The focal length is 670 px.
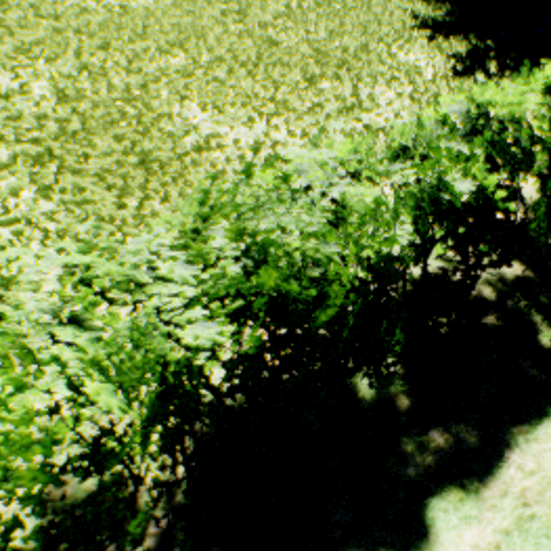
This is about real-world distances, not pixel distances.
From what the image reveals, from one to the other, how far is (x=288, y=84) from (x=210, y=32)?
2.65m

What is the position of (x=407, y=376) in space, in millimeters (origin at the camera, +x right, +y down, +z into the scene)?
(1172, 883, 5662)

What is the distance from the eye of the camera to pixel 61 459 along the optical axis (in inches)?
195

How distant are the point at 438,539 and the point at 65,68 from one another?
9558mm

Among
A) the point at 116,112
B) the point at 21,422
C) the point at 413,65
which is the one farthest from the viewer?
the point at 413,65

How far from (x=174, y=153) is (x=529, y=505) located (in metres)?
6.32

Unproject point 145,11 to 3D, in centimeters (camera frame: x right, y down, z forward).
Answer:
(-227, -494, 1393)

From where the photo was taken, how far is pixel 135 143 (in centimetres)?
924

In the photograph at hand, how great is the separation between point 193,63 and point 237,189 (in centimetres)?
783

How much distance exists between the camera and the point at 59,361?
3205 millimetres

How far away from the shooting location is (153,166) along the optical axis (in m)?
8.75

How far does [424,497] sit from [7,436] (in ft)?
9.12

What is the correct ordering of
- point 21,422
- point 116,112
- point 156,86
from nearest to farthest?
point 21,422
point 116,112
point 156,86

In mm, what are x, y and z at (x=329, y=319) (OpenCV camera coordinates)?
(394, 305, 4472)

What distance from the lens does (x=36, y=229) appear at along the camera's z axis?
24.5 feet

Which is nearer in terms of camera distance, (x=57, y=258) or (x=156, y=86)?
(x=57, y=258)

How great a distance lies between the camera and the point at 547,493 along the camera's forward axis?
4492 mm

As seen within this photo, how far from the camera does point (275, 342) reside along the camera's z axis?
4.22m

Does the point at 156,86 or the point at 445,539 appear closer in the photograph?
the point at 445,539

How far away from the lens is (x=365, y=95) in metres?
11.4

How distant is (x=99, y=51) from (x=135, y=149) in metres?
3.64

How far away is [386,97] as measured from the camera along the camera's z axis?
37.4 ft

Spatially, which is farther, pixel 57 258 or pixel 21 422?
pixel 57 258
